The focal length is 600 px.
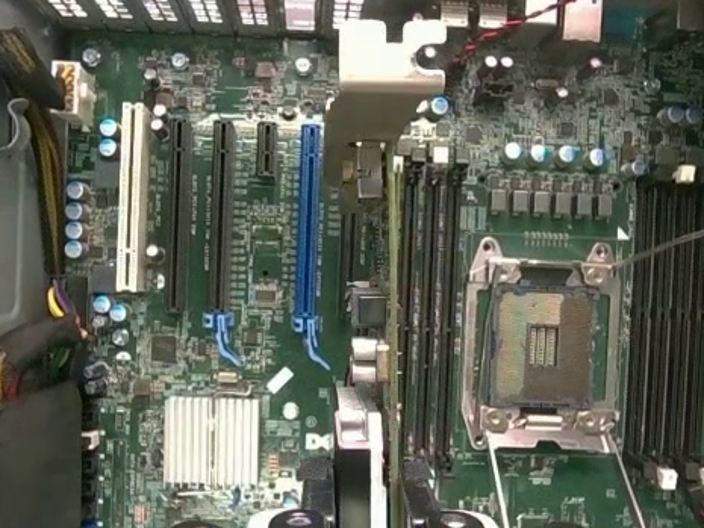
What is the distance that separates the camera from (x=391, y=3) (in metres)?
0.277

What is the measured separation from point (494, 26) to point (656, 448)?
0.715 feet

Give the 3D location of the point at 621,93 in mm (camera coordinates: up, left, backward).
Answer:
(84, -132, -300)

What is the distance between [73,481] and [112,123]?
0.529 feet

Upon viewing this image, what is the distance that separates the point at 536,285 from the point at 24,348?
225 millimetres

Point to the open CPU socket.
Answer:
(536, 324)

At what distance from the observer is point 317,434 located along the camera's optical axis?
11.19 inches

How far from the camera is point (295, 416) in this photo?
0.283 metres

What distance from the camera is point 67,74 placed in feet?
0.841

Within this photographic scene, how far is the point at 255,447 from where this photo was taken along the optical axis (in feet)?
0.906

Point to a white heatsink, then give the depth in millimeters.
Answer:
(212,441), 277 millimeters

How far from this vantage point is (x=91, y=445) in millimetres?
270

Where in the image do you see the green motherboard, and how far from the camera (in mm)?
(258, 363), 283 mm

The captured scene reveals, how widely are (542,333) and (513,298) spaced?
0.073ft

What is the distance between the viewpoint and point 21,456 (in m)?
0.202

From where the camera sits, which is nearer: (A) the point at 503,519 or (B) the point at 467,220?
(A) the point at 503,519

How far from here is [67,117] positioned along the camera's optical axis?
264 millimetres

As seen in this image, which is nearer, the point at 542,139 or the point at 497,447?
the point at 497,447

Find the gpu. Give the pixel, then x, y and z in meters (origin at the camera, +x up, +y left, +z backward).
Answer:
(362, 425), at (-0.039, -0.003, -0.142)

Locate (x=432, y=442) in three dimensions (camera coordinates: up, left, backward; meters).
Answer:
(-0.086, -0.039, -0.285)
